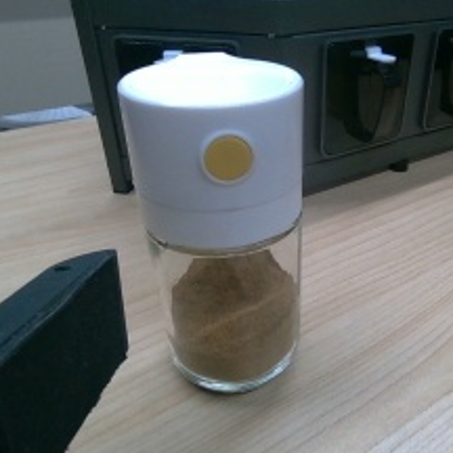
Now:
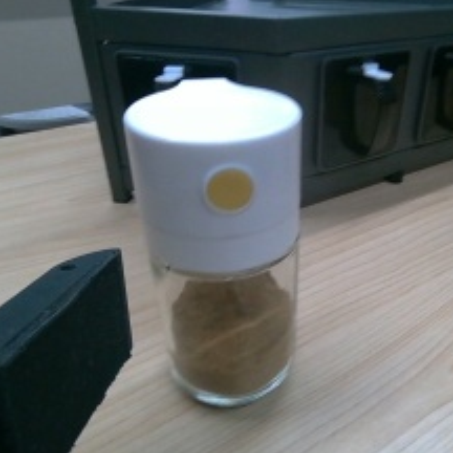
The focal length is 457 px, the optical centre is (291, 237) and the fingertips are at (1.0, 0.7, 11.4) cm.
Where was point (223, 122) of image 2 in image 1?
[221, 89]
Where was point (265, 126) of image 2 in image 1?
[265, 92]
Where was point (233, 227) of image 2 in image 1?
[232, 199]
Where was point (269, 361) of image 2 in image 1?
[272, 345]
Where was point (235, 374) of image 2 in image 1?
[238, 358]
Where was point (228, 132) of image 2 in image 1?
[226, 98]
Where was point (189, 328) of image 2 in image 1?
[190, 311]
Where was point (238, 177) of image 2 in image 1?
[236, 144]
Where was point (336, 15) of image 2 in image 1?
out of view
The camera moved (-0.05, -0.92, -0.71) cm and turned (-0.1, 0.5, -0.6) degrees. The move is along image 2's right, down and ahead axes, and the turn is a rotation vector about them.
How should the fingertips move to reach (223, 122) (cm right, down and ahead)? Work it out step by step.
Same point in image 1: (221, 89)
Lens distortion: small
Without the rotation = (221, 89) rotated by (0.1, -0.5, 0.6) degrees = (218, 87)
Parallax in y = 87 - 122 = -35 px
Pixels from centre = 87 - 237 = -150 px
Depth = (focal length * move down - pixels from centre * move ahead) / parallax = (457 * (-0.92) - (-150) * (-0.71)) / (-35) = (-420.44 - 106.5) / (-35) = -526.94 / (-35) = 15.1 cm
Right of the camera = (x - centre x) * depth / focal length = (223 - 291) * 15.1 / 457 = -2.2 cm
Down from the camera = (y - centre y) * depth / focal length = (122 - 237) * 15.1 / 457 = -3.8 cm
From the fingertips = (right, down, depth) - fingertips = (-2.2, -3.8, 15.1) - (1.0, 0.7, 11.4) = (-3.2, -4.5, 3.7) cm
Between the fingers? no
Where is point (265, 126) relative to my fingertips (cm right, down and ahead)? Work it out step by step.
Same point in image 1: (265, 92)
Lens distortion: small
Without the rotation = (265, 92) rotated by (0.1, -0.5, 0.6) degrees = (263, 91)
Parallax in y = 91 - 126 = -35 px
Pixels from centre = 91 - 237 = -146 px
Depth = (focal length * move down - pixels from centre * move ahead) / parallax = (457 * (-0.92) - (-146) * (-0.71)) / (-35) = (-420.44 - 103.66) / (-35) = -524.1 / (-35) = 15.0 cm
Right of the camera = (x - centre x) * depth / focal length = (265 - 291) * 15.0 / 457 = -0.9 cm
Down from the camera = (y - centre y) * depth / focal length = (126 - 237) * 15.0 / 457 = -3.6 cm
From the fingertips = (right, down, depth) - fingertips = (-0.9, -3.6, 15.0) - (1.0, 0.7, 11.4) = (-1.9, -4.3, 3.6) cm
Between the fingers? no
